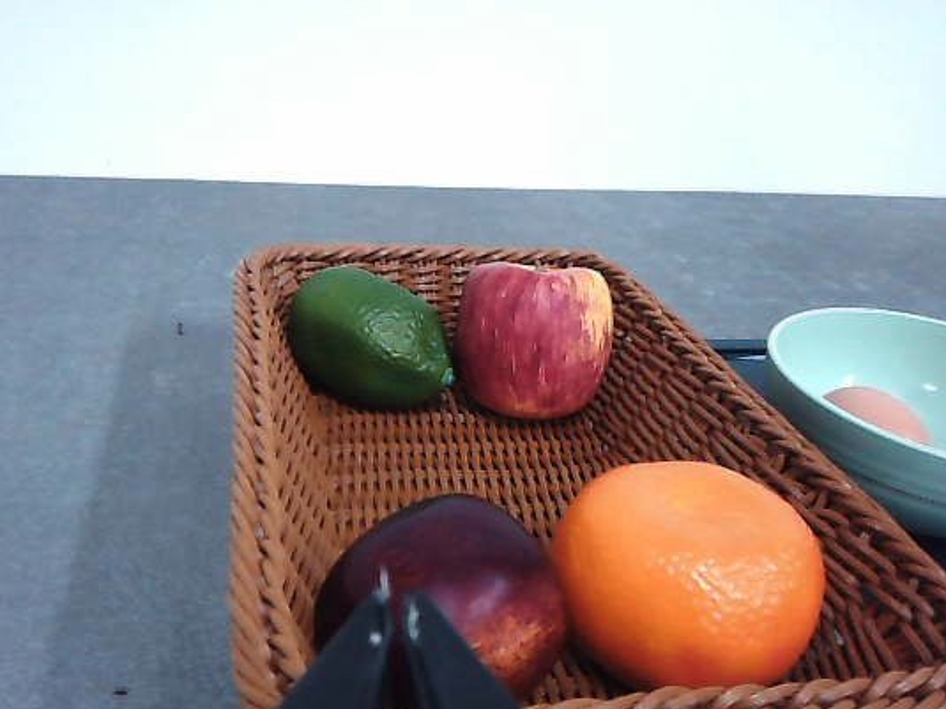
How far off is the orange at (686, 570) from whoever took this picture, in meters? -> 0.217 m
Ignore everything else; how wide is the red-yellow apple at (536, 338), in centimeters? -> 6.7 cm
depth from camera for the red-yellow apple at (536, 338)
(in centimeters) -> 33.8 cm
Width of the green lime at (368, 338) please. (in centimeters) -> 5.7 cm
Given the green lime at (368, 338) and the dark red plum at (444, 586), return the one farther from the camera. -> the green lime
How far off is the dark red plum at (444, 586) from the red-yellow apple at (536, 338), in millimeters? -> 162 mm
